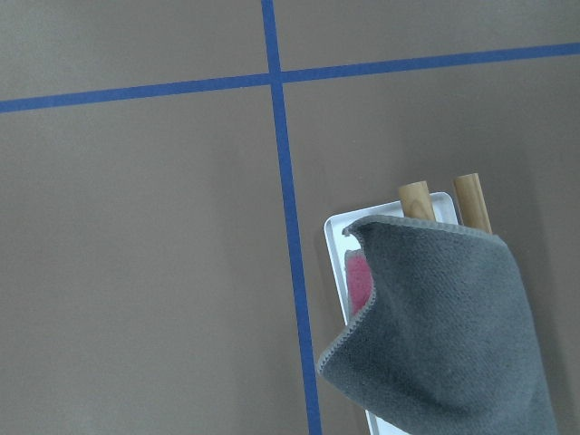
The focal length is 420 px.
Q1. Depth check: which is nearer the camera, the point at [427, 356] or the point at [278, 222]?
A1. The point at [427, 356] is nearer.

Q2. Guess how far the point at [343, 323] is from the lens. Report lengths in millimetres.
A2. Estimated at 337mm.

Q3. What's the depth to the point at [64, 243]? Report lengths in millimetres.
A3. Roughly 339mm from the viewpoint.

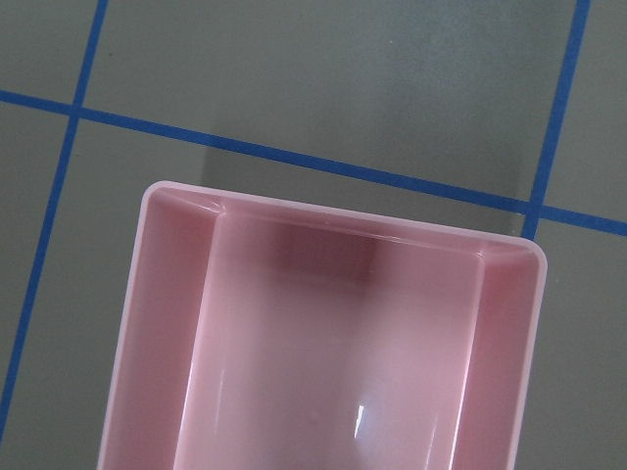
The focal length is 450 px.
Q4. Depth check: which is nearer the camera, the point at [102, 232] or the point at [597, 332]?
A4. The point at [597, 332] is nearer.

Q5. Guess how far the point at [181, 348] is from the lens. Report lengths in millimetres.
A5. Estimated at 366mm.

Q6. What's the depth to the point at [283, 88]? Report lengths in millimetres.
A6. Roughly 386mm from the viewpoint.

